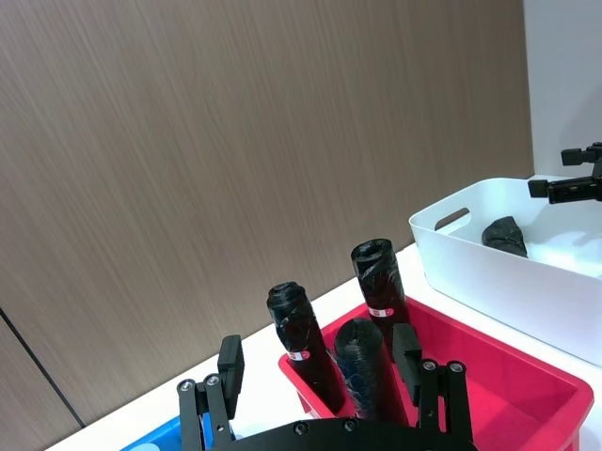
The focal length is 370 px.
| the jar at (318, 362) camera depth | 39 cm. |
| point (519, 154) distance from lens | 82 cm. |
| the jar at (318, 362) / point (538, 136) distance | 74 cm. |
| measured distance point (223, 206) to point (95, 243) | 17 cm. |
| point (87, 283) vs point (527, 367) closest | Point (527, 367). |
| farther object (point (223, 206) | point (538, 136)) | Point (538, 136). |
